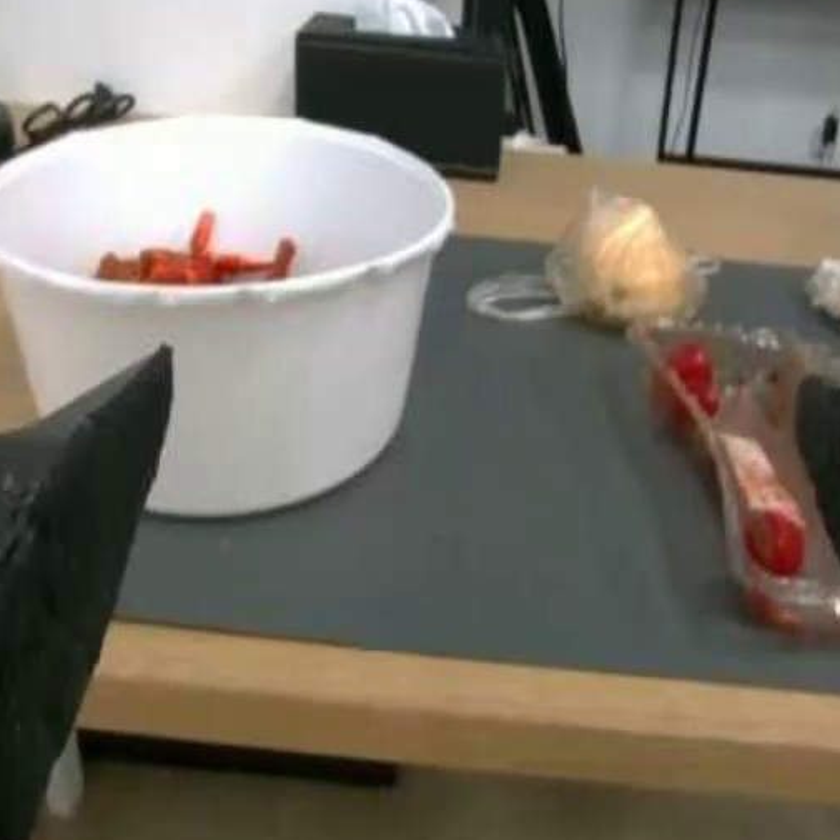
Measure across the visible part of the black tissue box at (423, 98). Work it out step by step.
Physical span ≈ 19.3 cm
Opposite edges: (296, 79), (503, 111)
Apparent span = √((503 - 296)² + (111 - 79)²) = 209 px
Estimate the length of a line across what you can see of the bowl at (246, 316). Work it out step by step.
Physical span ≈ 17.7 cm
Opposite edges: (10, 316), (420, 316)
Apparent span = 420 - 10 = 410 px
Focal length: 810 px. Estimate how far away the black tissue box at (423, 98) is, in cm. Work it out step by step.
Depth = focal length × physical span / apparent span = 810 × 19.3 / 209 = 74.8 cm
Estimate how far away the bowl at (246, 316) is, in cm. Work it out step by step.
Depth = focal length × physical span / apparent span = 810 × 17.7 / 410 = 35.0 cm
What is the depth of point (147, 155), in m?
0.479
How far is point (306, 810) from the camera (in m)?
1.230
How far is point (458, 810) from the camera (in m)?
1.249
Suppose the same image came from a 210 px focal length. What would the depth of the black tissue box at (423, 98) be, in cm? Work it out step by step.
Depth = focal length × physical span / apparent span = 210 × 19.3 / 209 = 19.4 cm
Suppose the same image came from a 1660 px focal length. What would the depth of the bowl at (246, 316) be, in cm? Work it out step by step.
Depth = focal length × physical span / apparent span = 1660 × 17.7 / 410 = 71.7 cm
